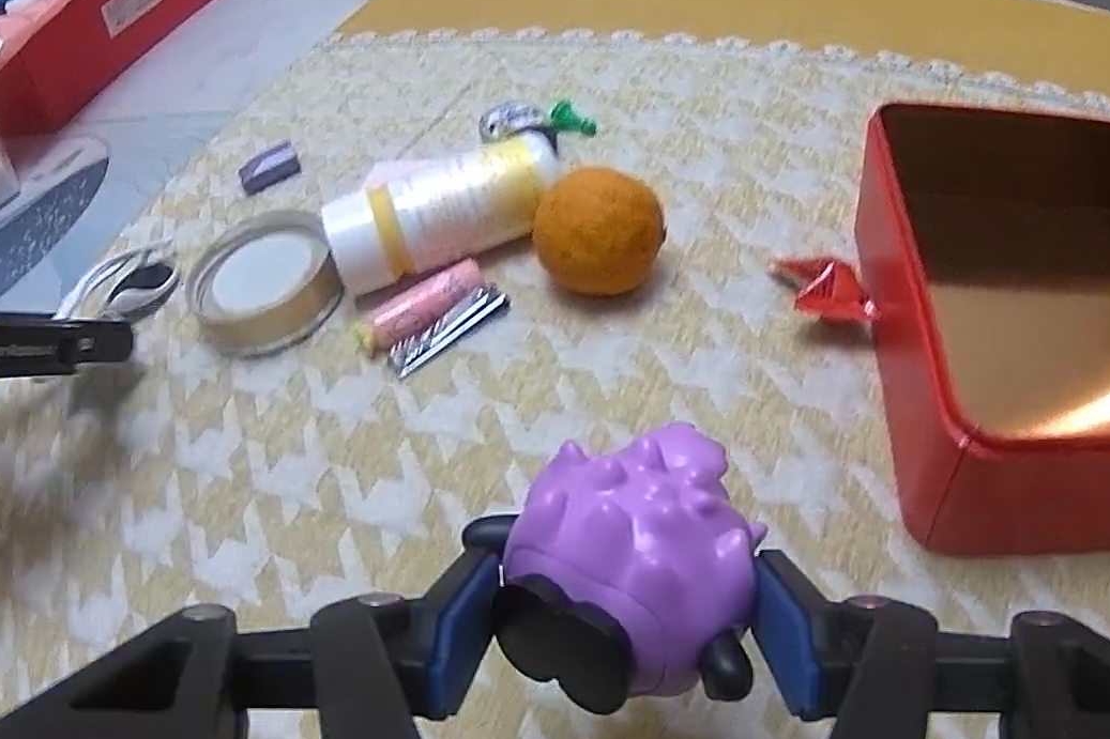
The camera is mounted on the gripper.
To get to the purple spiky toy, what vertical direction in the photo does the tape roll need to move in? down
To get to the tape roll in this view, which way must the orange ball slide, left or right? left
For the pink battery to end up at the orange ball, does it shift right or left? right
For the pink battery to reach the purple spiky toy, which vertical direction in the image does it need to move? down
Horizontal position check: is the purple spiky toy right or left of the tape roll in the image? right
